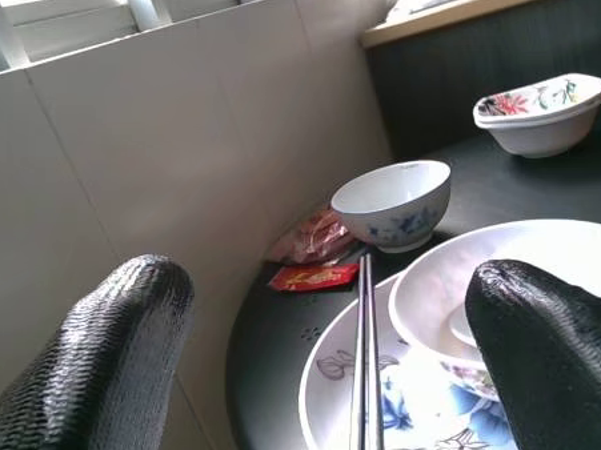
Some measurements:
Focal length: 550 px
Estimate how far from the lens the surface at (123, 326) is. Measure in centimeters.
7.4 cm
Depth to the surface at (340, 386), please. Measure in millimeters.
330 mm
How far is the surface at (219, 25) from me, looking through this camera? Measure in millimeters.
563 mm
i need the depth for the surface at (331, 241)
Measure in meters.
0.542 m
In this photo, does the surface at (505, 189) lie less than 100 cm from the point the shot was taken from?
yep
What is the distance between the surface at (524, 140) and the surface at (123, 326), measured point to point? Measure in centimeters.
57.1 cm
